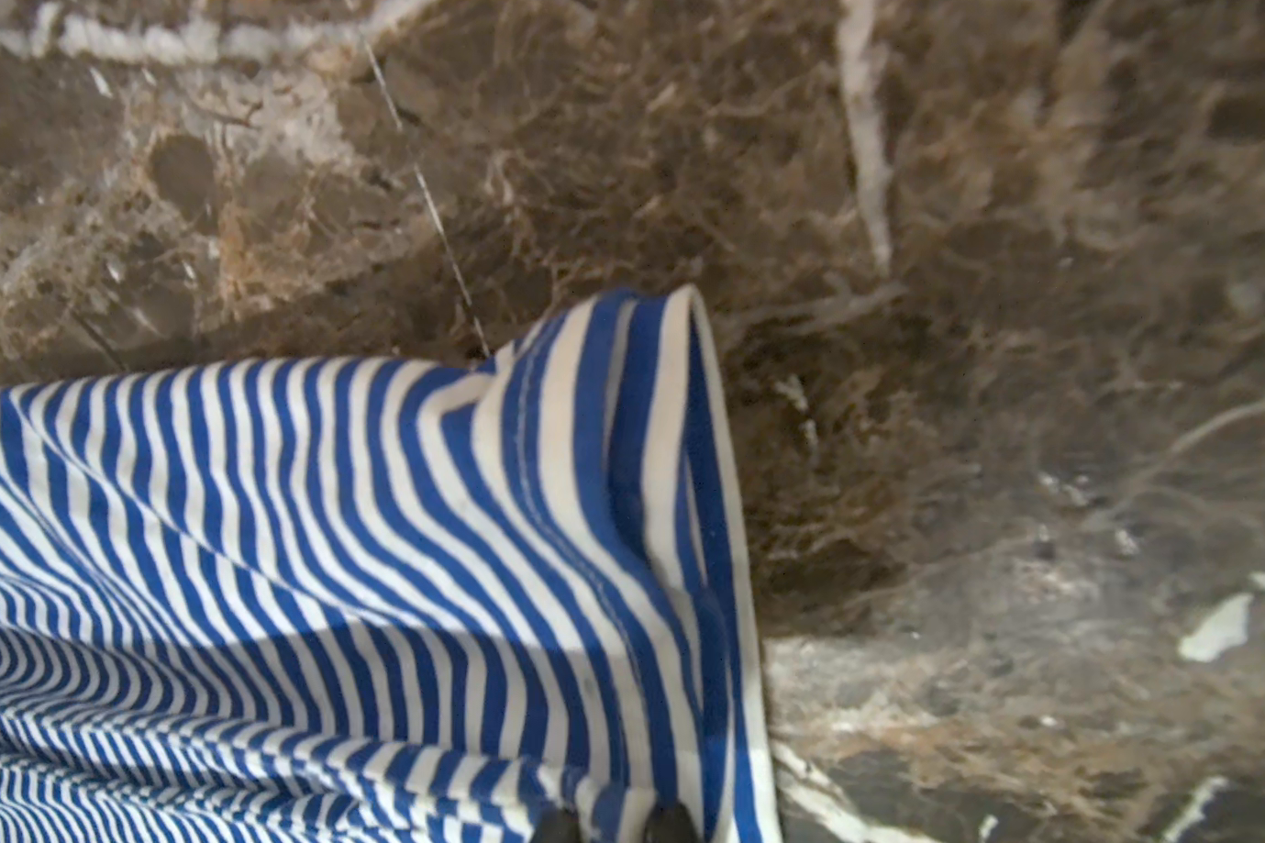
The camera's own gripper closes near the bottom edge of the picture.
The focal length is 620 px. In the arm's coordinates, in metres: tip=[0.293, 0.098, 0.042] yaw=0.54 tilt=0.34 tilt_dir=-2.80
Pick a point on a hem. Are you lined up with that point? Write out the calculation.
Hem: at (708, 608)
Where the gripper would land: (617, 841)
Error right in the picture ~ 0.007 m
Error up in the picture ~ 0.024 m
Picture right, in the arm's axes = (cos(yaw), sin(yaw)) = (cos(0.54), sin(0.54)) = (0.858, 0.514)
Picture up, in the arm's axes = (-sin(yaw), cos(yaw)) = (-0.514, 0.858)
Move = error right * picture right + error up * picture up = 0.007 * (0.858, 0.514) + 0.024 * (-0.514, 0.858) = (-0.006, 0.024) m
Target = tip + move = (0.293, 0.098) + (-0.006, 0.024) = (0.287, 0.122) m
Length of the move = sqrt((-0.006)**2 + 0.024**2) = 0.025 m
Lined up (within 0.02 m)? 0.025 >= 0.02, so no
